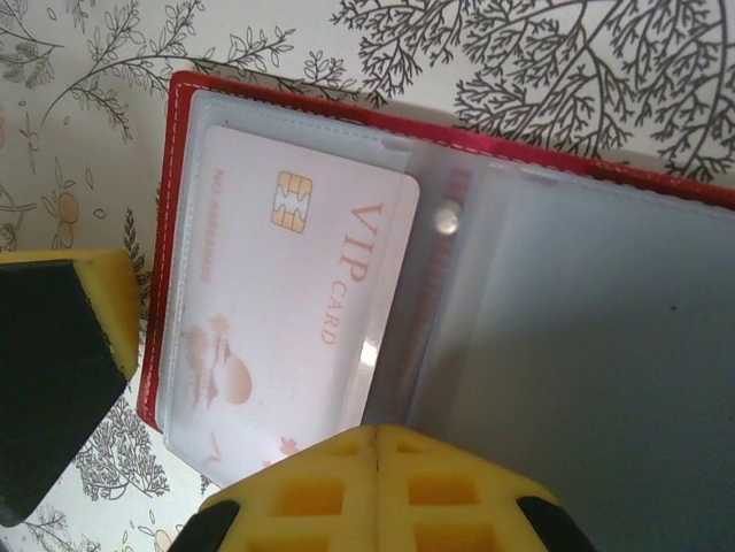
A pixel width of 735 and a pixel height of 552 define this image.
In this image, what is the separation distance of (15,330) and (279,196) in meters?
0.061

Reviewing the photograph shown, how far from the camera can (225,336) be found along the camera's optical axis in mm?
117

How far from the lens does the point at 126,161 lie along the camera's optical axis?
13.7cm

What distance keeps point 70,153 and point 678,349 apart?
0.180m

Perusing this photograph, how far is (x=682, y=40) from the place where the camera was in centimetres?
6.7

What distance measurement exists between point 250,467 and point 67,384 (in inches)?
1.93

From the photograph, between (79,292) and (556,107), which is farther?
(79,292)

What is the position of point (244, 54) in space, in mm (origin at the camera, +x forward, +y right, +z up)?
(109, -31, 54)

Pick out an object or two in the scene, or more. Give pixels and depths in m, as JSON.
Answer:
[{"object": "pink credit card", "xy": [288, 312], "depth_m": 0.105}]

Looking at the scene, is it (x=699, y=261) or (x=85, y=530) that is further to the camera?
(x=85, y=530)

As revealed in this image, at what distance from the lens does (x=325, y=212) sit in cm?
9.7

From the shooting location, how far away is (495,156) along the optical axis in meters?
0.081

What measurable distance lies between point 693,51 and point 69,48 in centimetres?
17.0

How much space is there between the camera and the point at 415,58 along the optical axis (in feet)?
0.287

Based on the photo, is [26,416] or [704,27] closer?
[704,27]

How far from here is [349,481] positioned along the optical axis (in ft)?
0.227

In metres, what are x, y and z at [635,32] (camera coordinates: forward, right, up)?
(0.069, 0.041, 0.038)

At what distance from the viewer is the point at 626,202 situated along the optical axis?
0.071 meters
